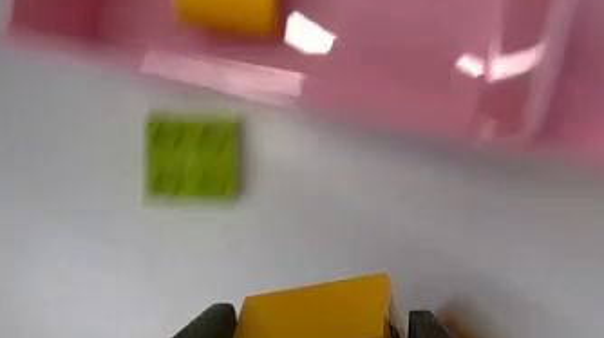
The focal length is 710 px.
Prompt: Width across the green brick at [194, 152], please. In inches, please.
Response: 1.3 inches.

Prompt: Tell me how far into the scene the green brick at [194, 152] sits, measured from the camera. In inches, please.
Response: 9.9 inches.

